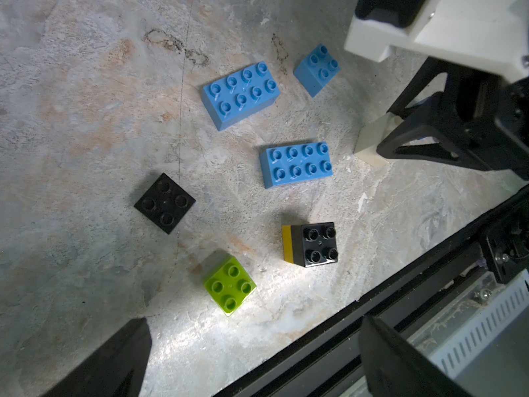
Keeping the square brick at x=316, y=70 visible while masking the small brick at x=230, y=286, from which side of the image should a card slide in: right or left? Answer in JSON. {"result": "left"}
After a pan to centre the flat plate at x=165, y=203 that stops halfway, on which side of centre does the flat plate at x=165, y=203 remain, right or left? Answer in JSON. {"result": "left"}
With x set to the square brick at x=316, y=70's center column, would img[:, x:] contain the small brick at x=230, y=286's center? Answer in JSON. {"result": "no"}
